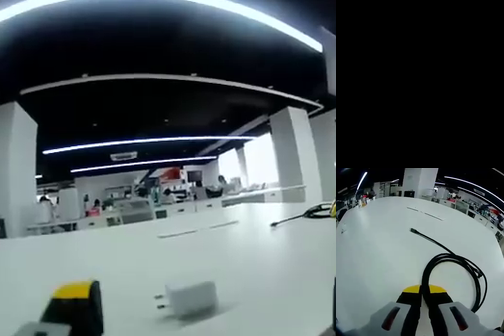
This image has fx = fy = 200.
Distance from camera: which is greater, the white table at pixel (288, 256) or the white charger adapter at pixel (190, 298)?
The white table
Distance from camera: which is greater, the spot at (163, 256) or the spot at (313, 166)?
The spot at (313, 166)
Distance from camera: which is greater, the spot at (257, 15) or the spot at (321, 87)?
The spot at (321, 87)
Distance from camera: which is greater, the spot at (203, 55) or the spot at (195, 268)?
The spot at (203, 55)
